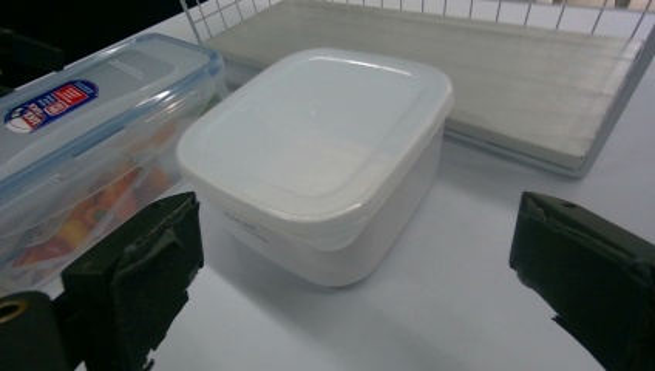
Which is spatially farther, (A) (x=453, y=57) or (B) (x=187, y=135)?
(A) (x=453, y=57)

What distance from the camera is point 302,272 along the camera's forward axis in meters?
0.17

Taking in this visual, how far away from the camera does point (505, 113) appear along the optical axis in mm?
220

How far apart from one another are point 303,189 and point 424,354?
0.09 metres

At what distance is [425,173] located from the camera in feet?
0.62

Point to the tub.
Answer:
(325, 155)

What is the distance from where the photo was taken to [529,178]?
0.656 feet

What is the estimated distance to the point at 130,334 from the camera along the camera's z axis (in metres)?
0.06

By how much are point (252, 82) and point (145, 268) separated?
155 mm

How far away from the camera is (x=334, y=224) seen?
0.13 metres

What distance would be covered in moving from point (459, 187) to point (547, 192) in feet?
0.16

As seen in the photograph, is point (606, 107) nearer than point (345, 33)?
Yes

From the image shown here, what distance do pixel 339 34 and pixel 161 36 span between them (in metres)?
0.17

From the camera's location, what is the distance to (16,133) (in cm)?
19.4

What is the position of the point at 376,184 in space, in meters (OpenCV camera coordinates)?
(0.019, 0.000, 0.131)

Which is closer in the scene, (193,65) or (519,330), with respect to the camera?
(519,330)

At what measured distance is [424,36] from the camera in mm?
313

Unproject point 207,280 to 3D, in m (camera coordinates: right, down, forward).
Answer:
(-0.067, 0.054, 0.188)
